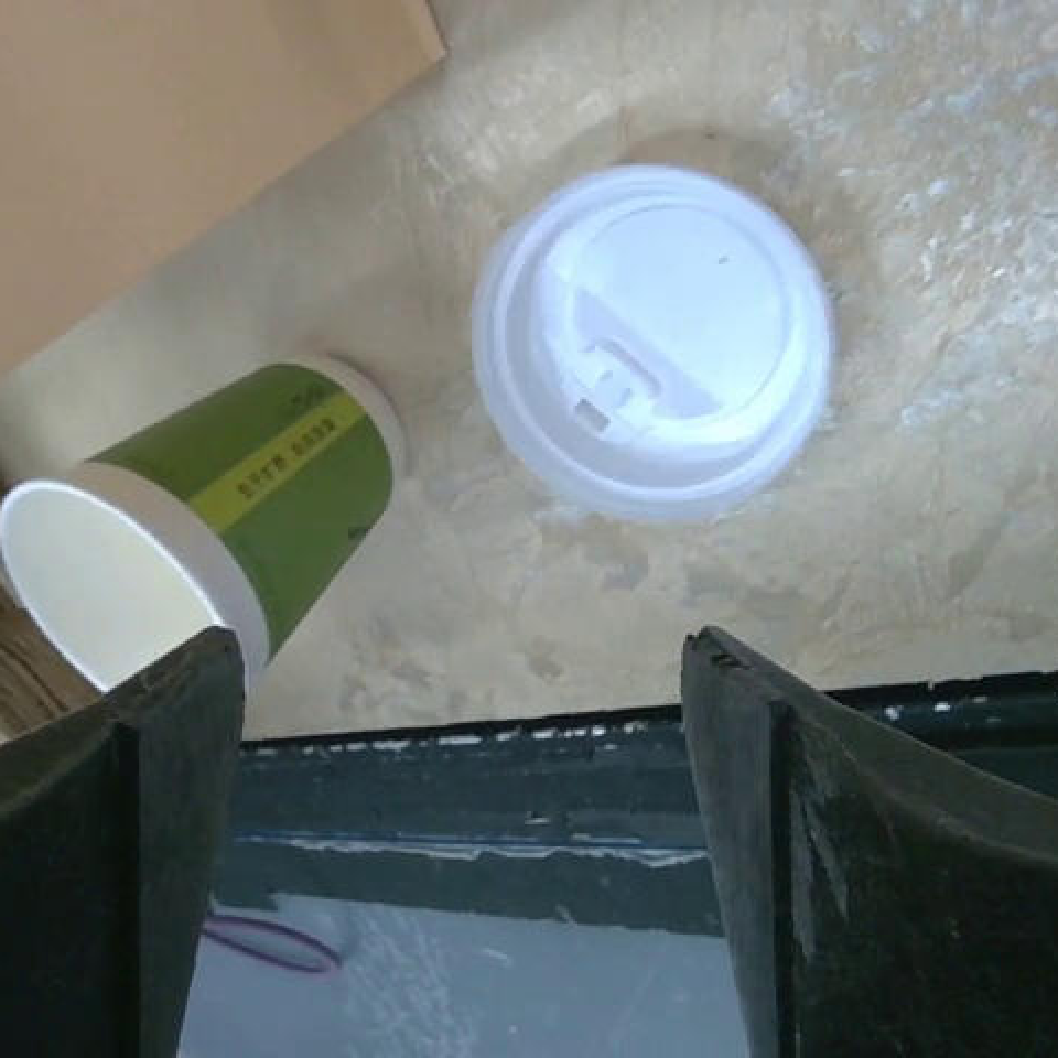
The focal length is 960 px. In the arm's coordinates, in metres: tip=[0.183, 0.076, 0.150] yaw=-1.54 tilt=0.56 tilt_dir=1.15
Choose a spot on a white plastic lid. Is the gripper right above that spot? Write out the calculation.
White plastic lid: pixel (651, 309)
Where the gripper would land: (731, 313)
Offset right in the picture ≈ -0.021 m
Offset up in the picture ≈ -0.003 m
Picture right, in the arm's axes = (cos(yaw), sin(yaw)) = (cos(-1.54), sin(-1.54)) = (0.031, -1.000)
Picture up, in the arm's axes = (-sin(yaw), cos(yaw)) = (1.000, 0.031)
Move = offset right × picture right + offset up × picture up = -0.021 × (0.031, -1.000) + (-0.003) × (1.000, 0.031) = (-0.004, 0.021) m
New position = tip + move = (0.183, 0.076) + (-0.004, 0.021) = (0.179, 0.097) m
Distance to move = √((-0.004)² + 0.021²) = 0.021 m
Lined up (within 0.02 m)? 0.021 ≥ 0.02, so no
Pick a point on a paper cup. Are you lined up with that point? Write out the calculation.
Paper cup: pixel (197, 530)
Where the gripper would land: (731, 313)
Offset right in the picture ≈ -0.103 m
Offset up in the picture ≈ -0.046 m
Picture right, in the arm's axes = (cos(yaw), sin(yaw)) = (cos(-1.54), sin(-1.54)) = (0.031, -1.000)
Picture up, in the arm's axes = (-sin(yaw), cos(yaw)) = (1.000, 0.031)
Move = offset right × picture right + offset up × picture up = -0.103 × (0.031, -1.000) + (-0.046) × (1.000, 0.031) = (-0.049, 0.102) m
New position = tip + move = (0.183, 0.076) + (-0.049, 0.102) = (0.134, 0.178) m
Distance to move = √((-0.049)² + 0.102²) = 0.113 m
Lined up (within 0.02 m)? 0.113 ≥ 0.02, so no
